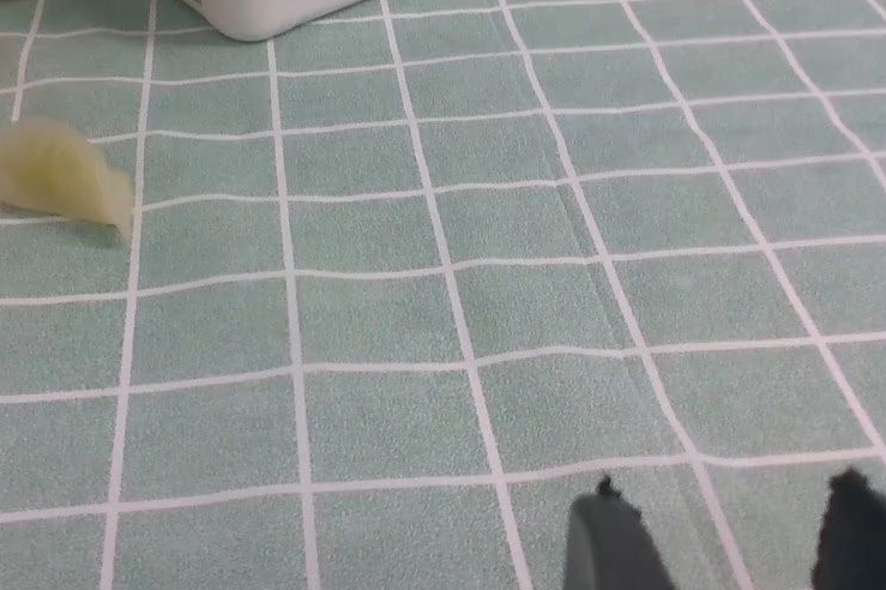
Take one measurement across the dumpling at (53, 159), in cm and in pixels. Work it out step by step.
Actual span ≈ 3.1 cm
Endpoints: (44, 213), (61, 122)
Apparent span = √((61 - 44)² + (213 - 122)²) = 93 px
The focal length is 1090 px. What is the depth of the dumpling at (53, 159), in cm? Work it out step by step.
Depth = focal length × actual span / apparent span = 1090 × 3.1 / 93 = 36.3 cm
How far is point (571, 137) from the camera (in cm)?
37.2
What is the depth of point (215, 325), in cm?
31.4
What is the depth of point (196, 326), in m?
0.313
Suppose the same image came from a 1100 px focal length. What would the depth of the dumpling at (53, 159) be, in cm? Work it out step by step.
Depth = focal length × actual span / apparent span = 1100 × 3.1 / 93 = 36.7 cm
